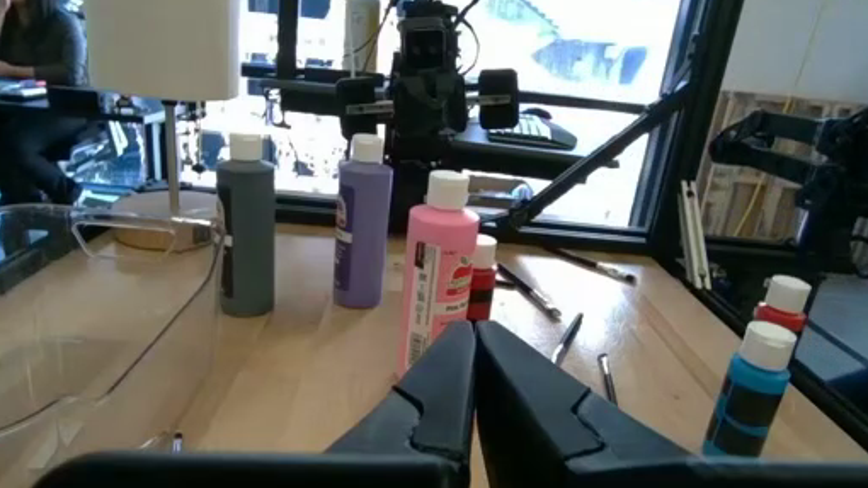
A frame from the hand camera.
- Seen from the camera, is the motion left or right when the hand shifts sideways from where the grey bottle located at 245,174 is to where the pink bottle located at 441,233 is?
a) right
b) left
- a
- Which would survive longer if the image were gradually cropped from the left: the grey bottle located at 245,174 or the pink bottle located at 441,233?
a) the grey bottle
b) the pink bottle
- b
